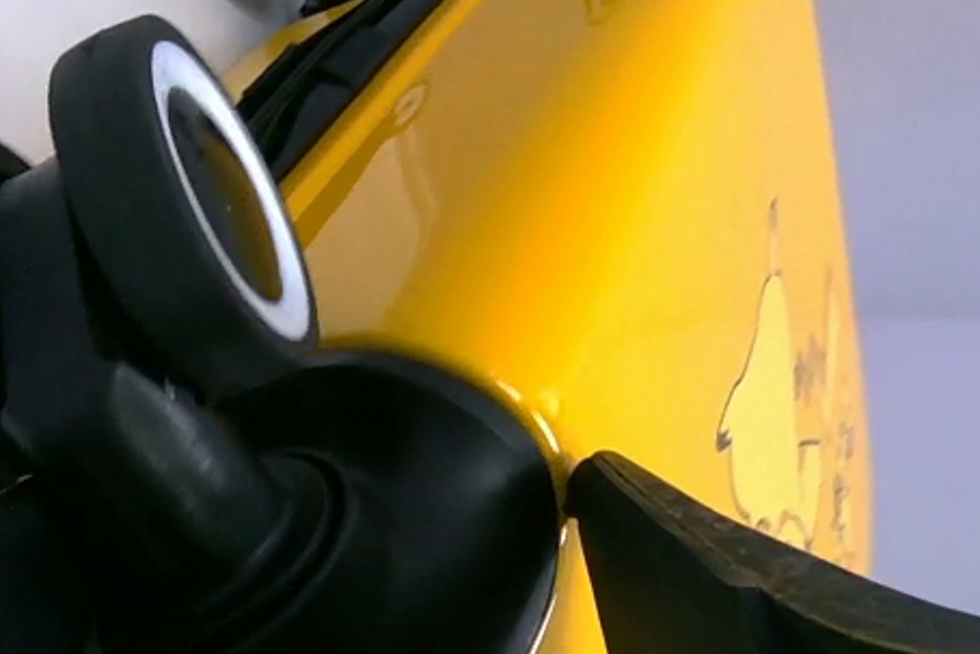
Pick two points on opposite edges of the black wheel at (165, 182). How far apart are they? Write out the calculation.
Real size ≈ 4.7 cm
Edges: (92, 37), (264, 380)
Size in pixels = √((264 - 92)² + (380 - 37)²) = 384 px
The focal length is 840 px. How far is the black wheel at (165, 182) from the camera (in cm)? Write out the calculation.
Distance = focal length · real size / size in pixels = 840 · 4.7 / 384 = 10.3 cm
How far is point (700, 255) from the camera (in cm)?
19.6
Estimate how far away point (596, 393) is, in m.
0.150
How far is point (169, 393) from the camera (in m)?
0.104
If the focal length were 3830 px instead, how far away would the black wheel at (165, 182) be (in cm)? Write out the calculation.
Distance = focal length · real size / size in pixels = 3830 · 4.7 / 384 = 46.9 cm
